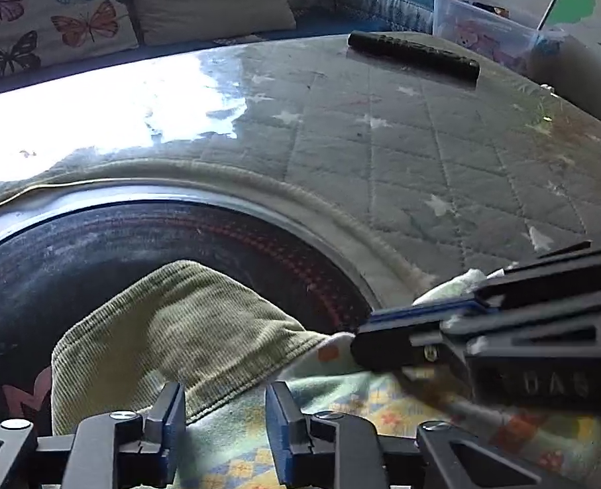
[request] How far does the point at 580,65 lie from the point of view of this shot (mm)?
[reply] 1441
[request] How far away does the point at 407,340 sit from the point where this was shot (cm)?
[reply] 18
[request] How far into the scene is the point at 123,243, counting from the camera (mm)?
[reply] 250
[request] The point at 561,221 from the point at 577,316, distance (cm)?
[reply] 23
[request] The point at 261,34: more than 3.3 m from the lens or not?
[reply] no
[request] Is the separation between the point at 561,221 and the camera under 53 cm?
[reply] yes
